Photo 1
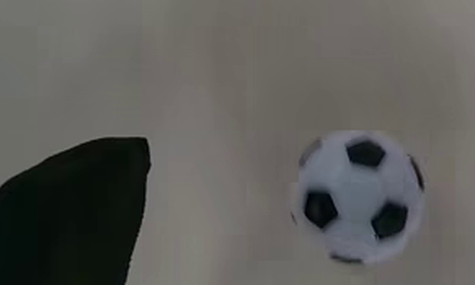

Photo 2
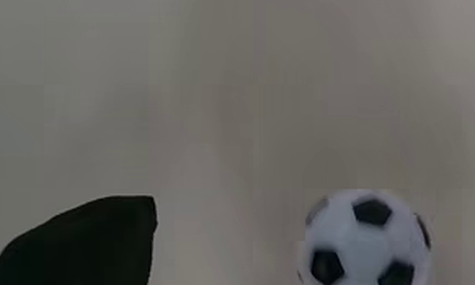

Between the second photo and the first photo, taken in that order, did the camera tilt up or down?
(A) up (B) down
(B)

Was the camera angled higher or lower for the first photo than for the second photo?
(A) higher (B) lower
(B)

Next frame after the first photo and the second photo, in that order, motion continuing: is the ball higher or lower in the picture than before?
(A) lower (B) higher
(A)

